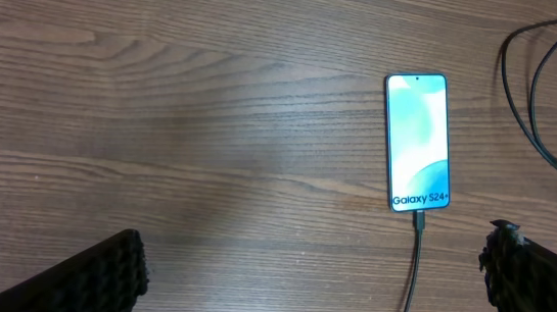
1. What's the range from the camera to the phone seen at x=417, y=91, in cm?
The phone seen at x=417, y=91 sits about 38.2 cm away.
2. Estimate the physical length of the phone seen at x=417, y=91 from the picture. Give it in cm.
Best guess, 15.6 cm.
